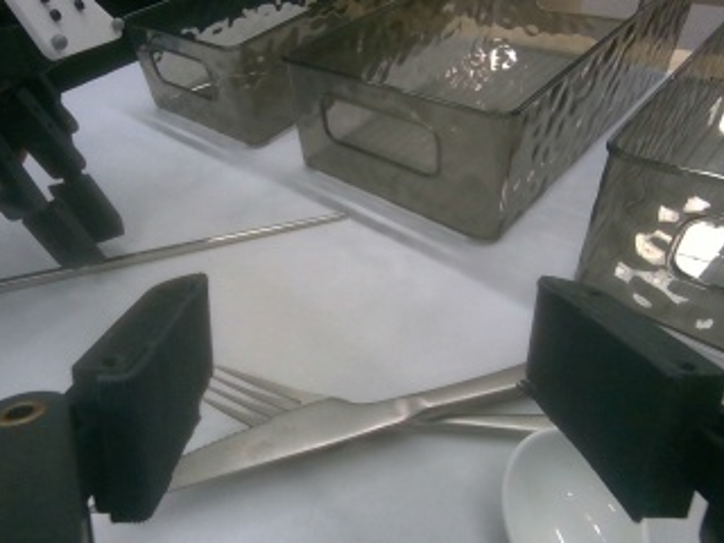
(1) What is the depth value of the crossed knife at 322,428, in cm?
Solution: 18.7 cm
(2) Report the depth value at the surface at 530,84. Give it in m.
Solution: 0.404 m
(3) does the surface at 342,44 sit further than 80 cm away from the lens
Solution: no
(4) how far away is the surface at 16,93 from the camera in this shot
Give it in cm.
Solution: 23.4 cm
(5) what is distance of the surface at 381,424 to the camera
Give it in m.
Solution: 0.188 m
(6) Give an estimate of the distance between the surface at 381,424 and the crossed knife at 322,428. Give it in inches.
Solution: 0.9 in
